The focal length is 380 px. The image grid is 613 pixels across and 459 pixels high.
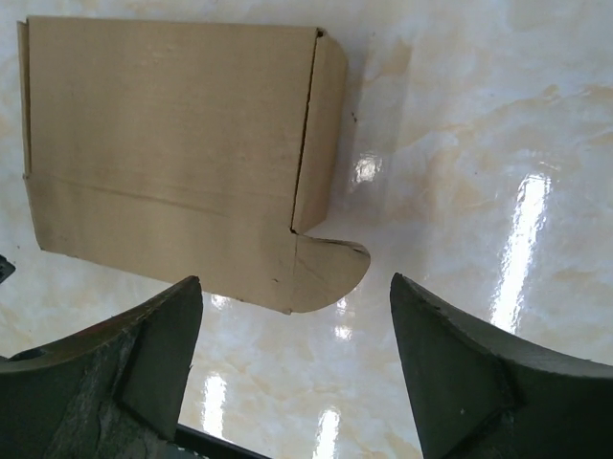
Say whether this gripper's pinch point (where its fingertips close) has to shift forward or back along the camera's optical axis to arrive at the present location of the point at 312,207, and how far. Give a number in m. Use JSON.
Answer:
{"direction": "forward", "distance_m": 0.043}

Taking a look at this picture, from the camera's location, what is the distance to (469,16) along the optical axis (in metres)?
0.189

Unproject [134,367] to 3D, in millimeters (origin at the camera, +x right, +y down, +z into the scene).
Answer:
(-40, 31, 86)

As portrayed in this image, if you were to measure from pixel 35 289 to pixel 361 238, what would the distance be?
0.283 m

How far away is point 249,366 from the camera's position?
0.869 feet

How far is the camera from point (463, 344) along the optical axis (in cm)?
8.4

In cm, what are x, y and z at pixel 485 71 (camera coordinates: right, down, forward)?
(9.2, -8.3, 19.1)

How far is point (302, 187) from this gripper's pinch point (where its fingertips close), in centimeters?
4.9

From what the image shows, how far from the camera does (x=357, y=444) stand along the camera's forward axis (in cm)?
25.0

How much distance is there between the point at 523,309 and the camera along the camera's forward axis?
205mm

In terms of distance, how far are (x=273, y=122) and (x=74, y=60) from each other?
12.3 cm

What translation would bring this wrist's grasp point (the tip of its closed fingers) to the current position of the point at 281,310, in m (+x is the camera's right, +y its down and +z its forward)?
(-0.010, 0.021, 0.052)

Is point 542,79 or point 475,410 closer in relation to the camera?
point 475,410

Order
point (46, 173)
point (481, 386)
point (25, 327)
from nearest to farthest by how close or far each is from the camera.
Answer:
point (481, 386) → point (46, 173) → point (25, 327)

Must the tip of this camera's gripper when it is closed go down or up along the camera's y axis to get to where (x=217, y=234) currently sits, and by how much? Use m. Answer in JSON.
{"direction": "up", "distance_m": 0.019}

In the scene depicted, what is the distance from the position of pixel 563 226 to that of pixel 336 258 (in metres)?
0.120

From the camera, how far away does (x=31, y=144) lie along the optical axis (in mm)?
223

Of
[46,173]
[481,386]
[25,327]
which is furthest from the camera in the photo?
[25,327]

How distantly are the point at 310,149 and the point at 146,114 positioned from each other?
92 millimetres

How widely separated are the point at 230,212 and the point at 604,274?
0.194m

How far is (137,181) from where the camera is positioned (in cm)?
20.4

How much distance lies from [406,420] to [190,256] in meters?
0.168

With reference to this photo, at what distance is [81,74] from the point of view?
8.01 inches

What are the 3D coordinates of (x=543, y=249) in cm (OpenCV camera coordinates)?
(12.5, 0.9, 19.7)

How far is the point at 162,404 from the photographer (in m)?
0.104

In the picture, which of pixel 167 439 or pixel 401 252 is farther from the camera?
pixel 401 252

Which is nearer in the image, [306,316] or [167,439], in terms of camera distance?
[167,439]
